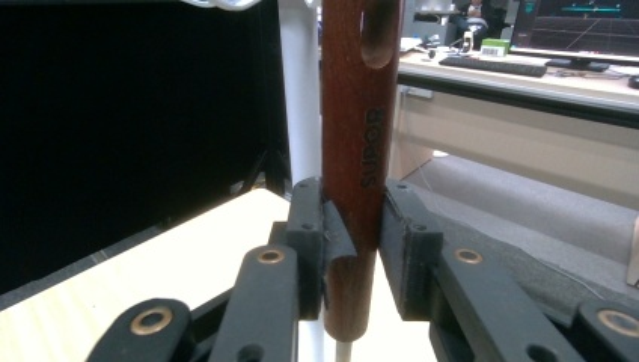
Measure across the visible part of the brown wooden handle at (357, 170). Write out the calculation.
Physical size: about 1.8 cm
Edges: (322, 170), (385, 171)
Apparent size = sqrt((385 - 322)^2 + (171 - 170)^2) = 63 px
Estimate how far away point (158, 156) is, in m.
1.33
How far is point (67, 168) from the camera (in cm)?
110.4
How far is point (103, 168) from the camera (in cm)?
119.0
